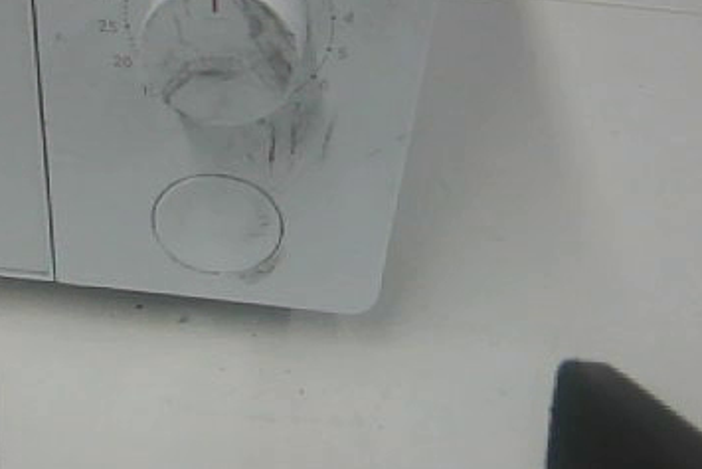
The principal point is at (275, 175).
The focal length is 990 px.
What is the position of the round button in inches, measured from the camera along the axes x right, y down, z forward?
(-0.6, 0.6, 10.6)
in camera coordinates (x right, y down, z forward), what is the position of the timer knob? use inches.
(-0.4, -1.2, 8.3)
